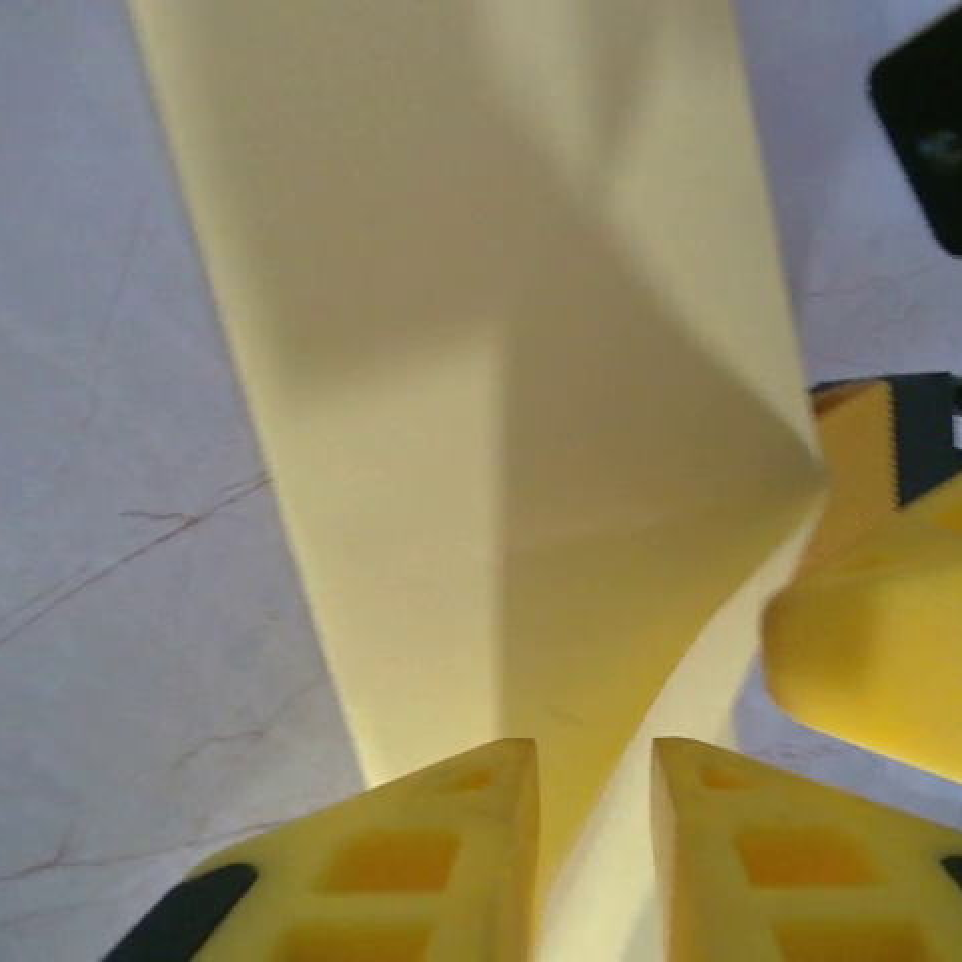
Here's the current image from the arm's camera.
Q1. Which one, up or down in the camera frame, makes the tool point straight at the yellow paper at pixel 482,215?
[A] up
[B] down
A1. A

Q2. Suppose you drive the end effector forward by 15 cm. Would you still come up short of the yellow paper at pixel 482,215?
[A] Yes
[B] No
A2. B

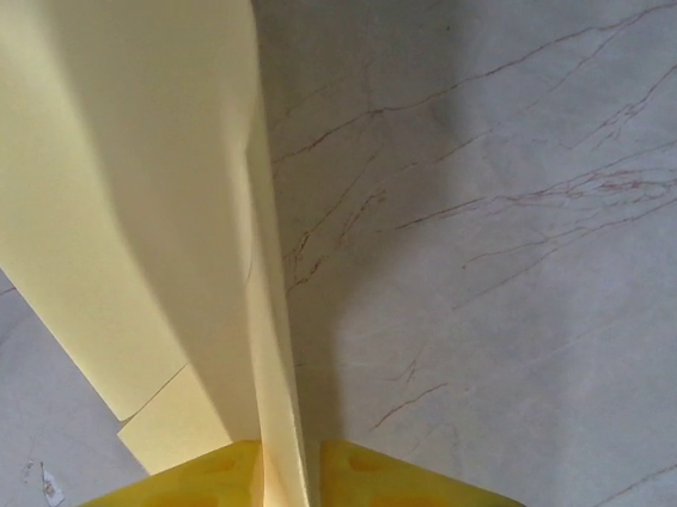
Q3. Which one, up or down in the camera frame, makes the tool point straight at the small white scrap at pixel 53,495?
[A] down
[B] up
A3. A

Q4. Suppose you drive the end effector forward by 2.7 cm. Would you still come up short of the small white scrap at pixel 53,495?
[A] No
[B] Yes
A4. A

